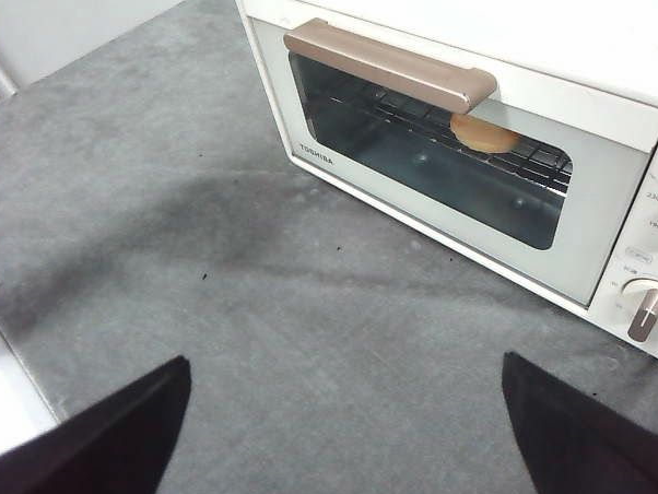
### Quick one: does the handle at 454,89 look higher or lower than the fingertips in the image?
Higher

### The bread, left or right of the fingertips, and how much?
Right: 89 mm

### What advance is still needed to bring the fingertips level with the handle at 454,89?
159 mm

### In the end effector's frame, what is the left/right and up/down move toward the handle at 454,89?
Right: 54 mm, up: 59 mm

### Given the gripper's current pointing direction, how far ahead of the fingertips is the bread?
233 mm

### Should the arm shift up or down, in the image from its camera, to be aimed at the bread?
Up

